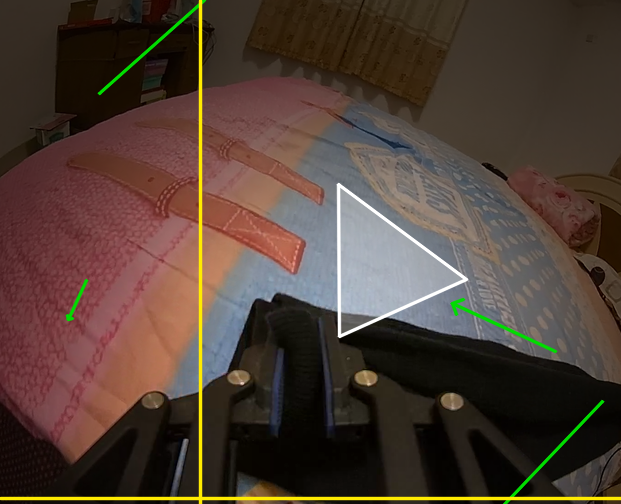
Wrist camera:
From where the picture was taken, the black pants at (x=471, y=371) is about 12.7 cm away.
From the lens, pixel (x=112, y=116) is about 118.2 cm away.
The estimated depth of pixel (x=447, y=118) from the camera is 194.7 cm.
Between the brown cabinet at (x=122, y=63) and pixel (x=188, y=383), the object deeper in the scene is the brown cabinet at (x=122, y=63).
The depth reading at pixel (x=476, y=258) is 38.7 cm.
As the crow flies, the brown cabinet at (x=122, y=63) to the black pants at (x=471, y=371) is 180.2 cm.
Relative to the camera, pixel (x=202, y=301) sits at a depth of 18.4 cm.
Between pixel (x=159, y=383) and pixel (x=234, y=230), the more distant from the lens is pixel (x=234, y=230).
